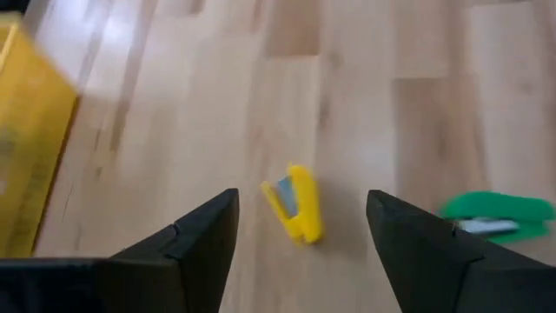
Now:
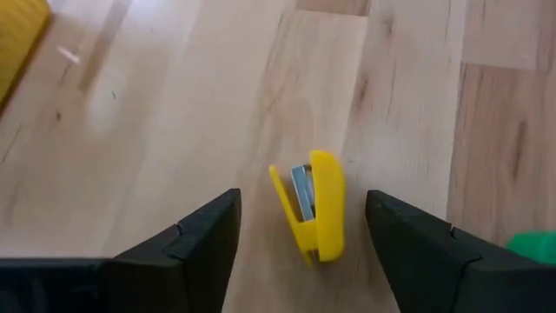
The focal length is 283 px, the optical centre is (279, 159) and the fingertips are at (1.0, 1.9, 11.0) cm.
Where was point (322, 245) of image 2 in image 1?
[307, 233]
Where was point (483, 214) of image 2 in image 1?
[422, 190]
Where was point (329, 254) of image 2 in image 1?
[312, 238]
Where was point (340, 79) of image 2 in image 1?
[305, 107]
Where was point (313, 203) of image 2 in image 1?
[296, 203]
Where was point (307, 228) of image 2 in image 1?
[294, 222]
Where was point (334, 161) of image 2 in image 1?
[307, 171]
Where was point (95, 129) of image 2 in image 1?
[127, 176]
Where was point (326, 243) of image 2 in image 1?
[308, 230]
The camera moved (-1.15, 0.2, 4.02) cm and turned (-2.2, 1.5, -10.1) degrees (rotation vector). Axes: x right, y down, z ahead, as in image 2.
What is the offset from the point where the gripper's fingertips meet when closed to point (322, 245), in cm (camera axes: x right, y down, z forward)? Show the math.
Same point in image 1: (307, 233)
Lens distortion: small
With the camera's turn undone = (307, 233) rotated by (2.2, -1.5, 10.1) degrees = (287, 225)
Disparity in x = 287 - 322 = -35 px
Pixels from centre = 287 - 279 = 8 px
Depth = (focal length * move right - pixels from centre * move ahead) / disparity = (283 * (-1.15) - 8 * 4.02) / (-35) = (-325.45 - 32.16) / (-35) = -357.61 / (-35) = 10.2 cm
Right of the camera = (x - centre x) * depth / focal length = (322 - 279) * 10.2 / 283 = 1.5 cm
Down from the camera = (y - centre y) * depth / focal length = (245 - 159) * 10.2 / 283 = 3.1 cm
From the fingertips = (right, down, depth) - fingertips = (1.5, 3.1, 10.2) - (1.0, 1.9, 11.0) = (0.5, 1.2, -0.8) cm
Between the fingers? yes
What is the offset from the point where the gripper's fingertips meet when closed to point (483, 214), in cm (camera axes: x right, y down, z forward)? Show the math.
Same point in image 1: (422, 190)
Lens distortion: small
With the camera's turn undone = (422, 190) rotated by (2.2, -1.5, 10.1) degrees = (406, 202)
Disparity in x = 406 - 483 = -77 px
Pixels from centre = 406 - 279 = 127 px
Depth = (focal length * move right - pixels from centre * move ahead) / disparity = (283 * (-1.15) - 127 * 4.02) / (-77) = (-325.45 - 510.54) / (-77) = -835.99 / (-77) = 10.9 cm
Right of the camera ~ 8.0 cm
Down from the camera ~ 2.2 cm
From the fingertips = (right, down, depth) - fingertips = (8.0, 2.2, 10.9) - (1.0, 1.9, 11.0) = (7.0, 0.3, -0.1) cm
Between the fingers? no
